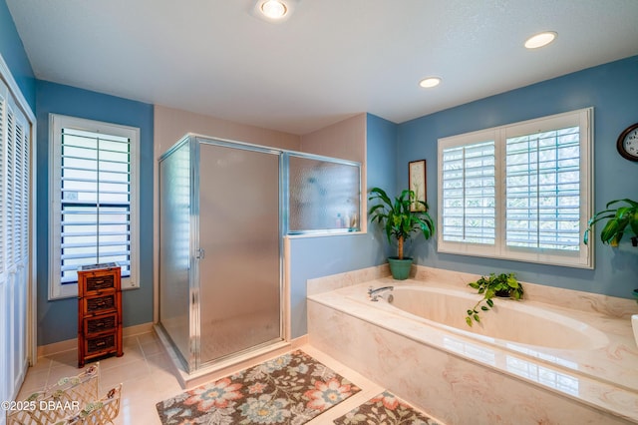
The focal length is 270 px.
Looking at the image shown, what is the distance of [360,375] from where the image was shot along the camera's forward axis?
82.0 inches

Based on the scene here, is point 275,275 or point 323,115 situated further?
point 323,115

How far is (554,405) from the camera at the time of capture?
1225mm

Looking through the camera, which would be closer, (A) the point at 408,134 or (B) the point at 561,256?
(B) the point at 561,256

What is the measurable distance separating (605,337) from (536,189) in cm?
117

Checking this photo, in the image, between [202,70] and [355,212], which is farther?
[355,212]

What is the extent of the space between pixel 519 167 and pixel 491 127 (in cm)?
48

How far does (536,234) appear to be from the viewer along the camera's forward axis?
2346 mm

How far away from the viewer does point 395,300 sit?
2799 millimetres

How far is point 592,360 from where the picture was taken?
4.69ft

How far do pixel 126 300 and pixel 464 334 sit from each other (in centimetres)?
301

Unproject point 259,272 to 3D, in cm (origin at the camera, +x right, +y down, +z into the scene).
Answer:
(-52, 52, 237)

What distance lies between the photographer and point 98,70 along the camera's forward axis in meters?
2.16

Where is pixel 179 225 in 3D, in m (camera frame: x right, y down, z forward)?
(-1.14, 0.11, 2.24)

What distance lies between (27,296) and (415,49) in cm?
350

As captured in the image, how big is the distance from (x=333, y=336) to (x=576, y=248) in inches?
81.8

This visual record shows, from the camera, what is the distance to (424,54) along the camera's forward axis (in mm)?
1955

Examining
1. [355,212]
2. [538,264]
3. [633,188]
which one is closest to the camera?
[633,188]

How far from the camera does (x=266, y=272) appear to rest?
2412 millimetres

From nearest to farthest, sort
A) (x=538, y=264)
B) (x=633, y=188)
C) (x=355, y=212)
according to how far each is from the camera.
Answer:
(x=633, y=188) < (x=538, y=264) < (x=355, y=212)

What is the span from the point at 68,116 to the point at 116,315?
1.82 meters

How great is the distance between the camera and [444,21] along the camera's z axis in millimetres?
1620

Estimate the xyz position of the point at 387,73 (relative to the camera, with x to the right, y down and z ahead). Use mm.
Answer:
(557, -1134, 2223)
